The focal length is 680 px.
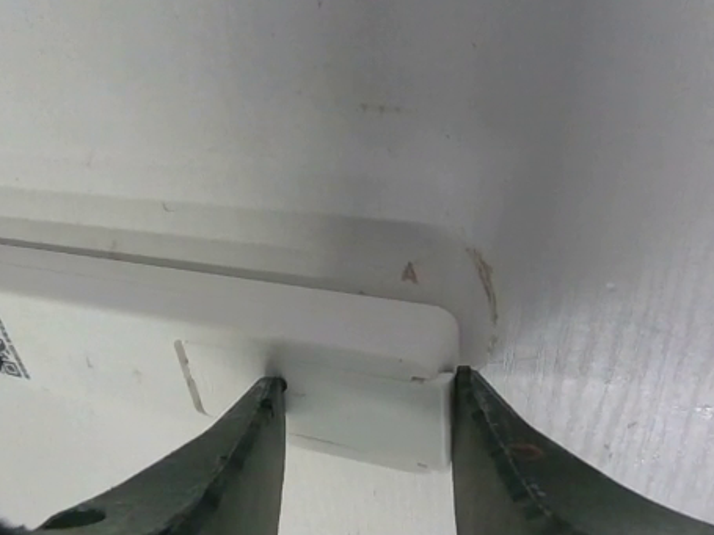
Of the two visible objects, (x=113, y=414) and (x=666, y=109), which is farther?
(x=113, y=414)

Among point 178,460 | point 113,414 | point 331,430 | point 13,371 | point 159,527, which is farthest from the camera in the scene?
point 113,414

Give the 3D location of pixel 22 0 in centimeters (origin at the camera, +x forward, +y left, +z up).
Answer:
(13.3, 6.4, 5.1)

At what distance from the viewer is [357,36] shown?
115 millimetres

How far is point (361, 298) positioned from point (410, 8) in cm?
5.5

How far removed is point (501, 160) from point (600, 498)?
0.203 feet

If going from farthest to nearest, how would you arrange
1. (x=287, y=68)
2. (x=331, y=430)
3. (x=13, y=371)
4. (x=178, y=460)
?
(x=13, y=371) → (x=331, y=430) → (x=287, y=68) → (x=178, y=460)

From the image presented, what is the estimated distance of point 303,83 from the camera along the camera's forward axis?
123mm

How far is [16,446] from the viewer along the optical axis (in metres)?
0.237

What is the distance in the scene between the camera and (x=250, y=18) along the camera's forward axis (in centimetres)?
12.0

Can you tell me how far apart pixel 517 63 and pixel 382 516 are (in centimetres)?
13.3

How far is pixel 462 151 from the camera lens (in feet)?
0.394

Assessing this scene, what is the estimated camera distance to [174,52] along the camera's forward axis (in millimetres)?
128

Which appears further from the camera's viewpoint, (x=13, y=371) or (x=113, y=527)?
(x=13, y=371)

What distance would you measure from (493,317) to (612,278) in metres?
0.025

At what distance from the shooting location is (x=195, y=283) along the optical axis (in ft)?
0.480

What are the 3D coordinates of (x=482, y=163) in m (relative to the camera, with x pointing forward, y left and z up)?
(0.120, -0.022, 0.018)

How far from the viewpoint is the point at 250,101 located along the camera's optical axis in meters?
0.129

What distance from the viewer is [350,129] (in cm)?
12.5

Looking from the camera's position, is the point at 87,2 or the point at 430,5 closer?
the point at 430,5

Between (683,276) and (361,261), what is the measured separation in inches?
2.42

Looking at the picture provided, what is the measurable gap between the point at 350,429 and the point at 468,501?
0.129 feet

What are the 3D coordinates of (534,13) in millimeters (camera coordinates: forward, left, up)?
(104, -27, 39)
